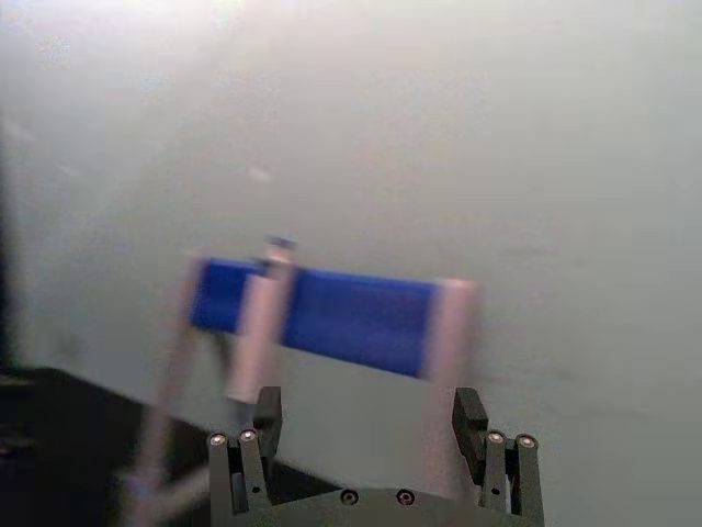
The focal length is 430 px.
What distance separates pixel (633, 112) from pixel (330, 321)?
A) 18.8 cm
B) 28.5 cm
B

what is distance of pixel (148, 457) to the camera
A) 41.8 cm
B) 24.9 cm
A

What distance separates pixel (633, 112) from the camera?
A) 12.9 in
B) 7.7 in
A

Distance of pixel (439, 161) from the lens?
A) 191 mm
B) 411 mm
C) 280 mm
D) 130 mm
B

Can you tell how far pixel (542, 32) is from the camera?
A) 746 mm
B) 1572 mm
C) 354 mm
C

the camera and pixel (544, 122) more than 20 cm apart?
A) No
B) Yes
B

